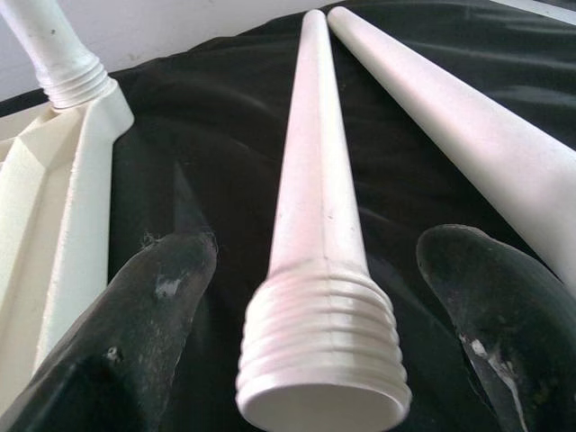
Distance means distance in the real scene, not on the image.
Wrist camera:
The vector from the spot at pixel (x=458, y=94) to the spot at pixel (x=273, y=418) has a length of 17.9 cm.
The nearer to the camera, of the spot at pixel (x=520, y=320) and the spot at pixel (x=125, y=107), is the spot at pixel (x=520, y=320).
Looking through the camera, the spot at pixel (x=98, y=90) is about 30.6 cm away.
